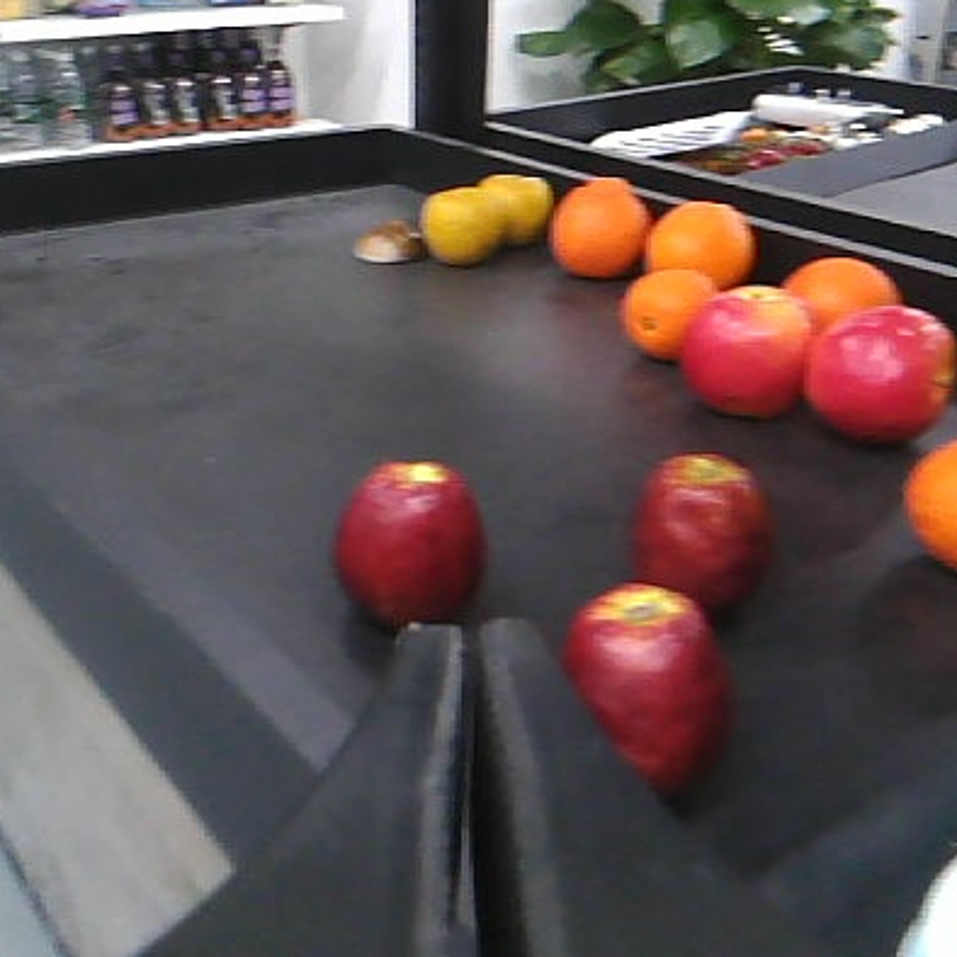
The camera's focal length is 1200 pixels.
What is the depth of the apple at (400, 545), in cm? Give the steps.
Physical size ~ 7.5 cm
Opposite edges: (333, 545), (484, 545)
Size in the image = 484 - 333 = 151 px
Depth = focal length * physical size / size in the image = 1200 * 7.5 / 151 = 59.6 cm
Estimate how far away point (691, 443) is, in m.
0.83
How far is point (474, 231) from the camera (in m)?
1.19
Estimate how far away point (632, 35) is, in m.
2.92
